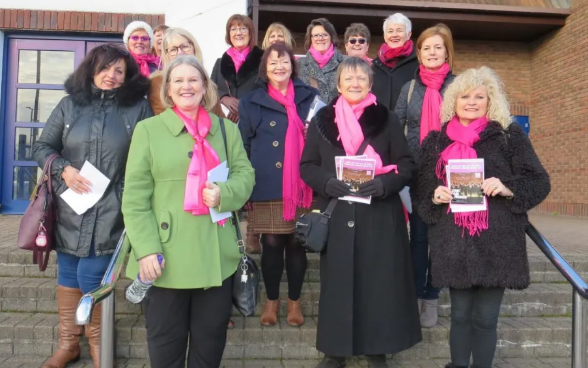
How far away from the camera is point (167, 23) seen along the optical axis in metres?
6.64

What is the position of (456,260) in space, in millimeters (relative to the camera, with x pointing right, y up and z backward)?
(915, -434, -2720)

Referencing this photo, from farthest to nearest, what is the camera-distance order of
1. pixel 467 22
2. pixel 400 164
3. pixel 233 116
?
pixel 467 22 → pixel 233 116 → pixel 400 164

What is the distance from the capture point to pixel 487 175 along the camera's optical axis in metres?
2.72

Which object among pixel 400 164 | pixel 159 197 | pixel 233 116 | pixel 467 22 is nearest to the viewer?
pixel 159 197

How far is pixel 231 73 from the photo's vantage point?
3.73m

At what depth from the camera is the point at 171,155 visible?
7.84 feet

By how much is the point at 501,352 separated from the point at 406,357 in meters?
0.72

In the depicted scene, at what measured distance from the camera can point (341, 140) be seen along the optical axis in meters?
2.86

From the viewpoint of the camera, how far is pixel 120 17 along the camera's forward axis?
21.4 feet

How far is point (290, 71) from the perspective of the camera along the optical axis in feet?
10.7

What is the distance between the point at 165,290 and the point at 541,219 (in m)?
8.30

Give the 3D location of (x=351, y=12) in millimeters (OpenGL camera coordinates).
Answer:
(1016, 3060, -8413)

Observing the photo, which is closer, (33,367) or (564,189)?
(33,367)

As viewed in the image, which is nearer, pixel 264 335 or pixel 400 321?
pixel 400 321

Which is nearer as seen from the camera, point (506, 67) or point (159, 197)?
point (159, 197)

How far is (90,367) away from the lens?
297cm

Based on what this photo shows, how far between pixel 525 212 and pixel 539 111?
8.52m

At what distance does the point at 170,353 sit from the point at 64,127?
148 cm

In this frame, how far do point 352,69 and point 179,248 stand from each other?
1.48m

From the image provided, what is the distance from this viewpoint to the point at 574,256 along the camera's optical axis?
4646 millimetres

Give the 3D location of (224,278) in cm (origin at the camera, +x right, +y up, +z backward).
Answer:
(-36, -50, -248)

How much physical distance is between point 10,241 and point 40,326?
1.65 metres
